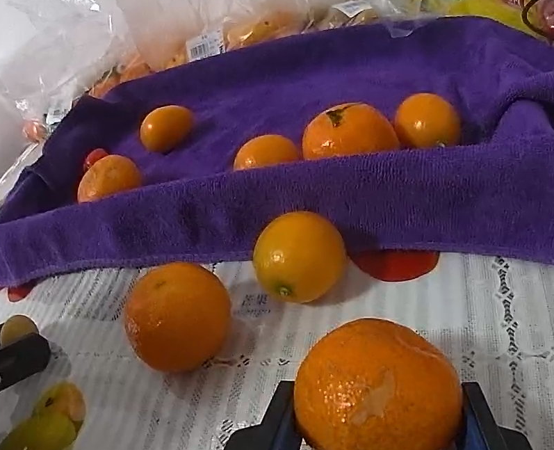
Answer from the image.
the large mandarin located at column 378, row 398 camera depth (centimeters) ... 9.0
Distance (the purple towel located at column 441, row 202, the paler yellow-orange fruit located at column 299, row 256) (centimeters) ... 5.5
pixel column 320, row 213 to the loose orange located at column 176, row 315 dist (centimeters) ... 6.7
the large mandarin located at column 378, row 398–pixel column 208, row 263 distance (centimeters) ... 12.5
